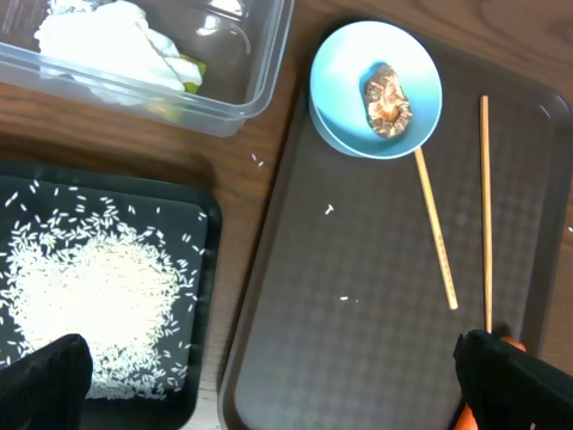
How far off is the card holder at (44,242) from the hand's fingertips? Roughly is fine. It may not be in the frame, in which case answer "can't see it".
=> can't see it
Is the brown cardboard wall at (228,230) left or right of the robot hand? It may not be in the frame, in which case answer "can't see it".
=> can't see it
